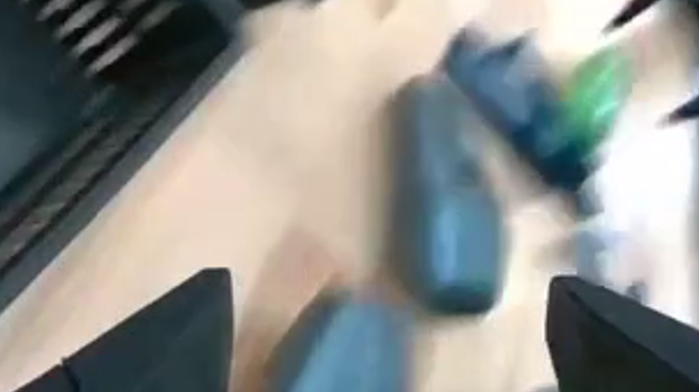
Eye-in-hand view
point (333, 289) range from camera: 24.2 centimeters
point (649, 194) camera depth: 41.0 centimeters
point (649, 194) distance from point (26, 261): 33.7 centimeters
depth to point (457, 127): 30.2 centimeters
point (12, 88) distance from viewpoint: 19.1 centimeters
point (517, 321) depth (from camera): 30.4 centimeters
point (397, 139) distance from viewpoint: 28.3 centimeters
